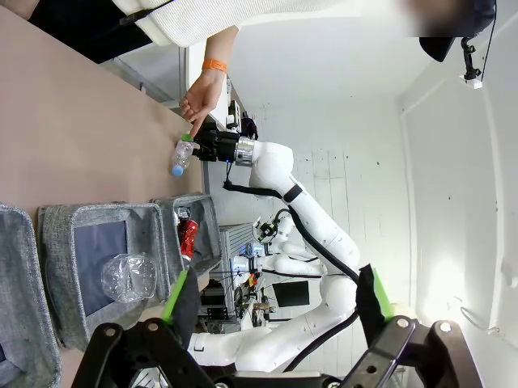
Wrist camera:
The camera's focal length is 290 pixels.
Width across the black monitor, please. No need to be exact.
It's about 33 cm across.
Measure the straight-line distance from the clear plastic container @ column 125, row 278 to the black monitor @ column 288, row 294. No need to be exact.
Best guess: 261 cm.
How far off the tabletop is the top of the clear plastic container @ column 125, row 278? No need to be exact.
It reaches 5 cm.
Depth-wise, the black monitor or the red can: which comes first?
It looks like the red can is nearer.
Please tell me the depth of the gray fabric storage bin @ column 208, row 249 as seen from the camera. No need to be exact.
I'd estimate 95 cm.
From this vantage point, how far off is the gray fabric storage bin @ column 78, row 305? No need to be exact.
I'd say 32 cm.
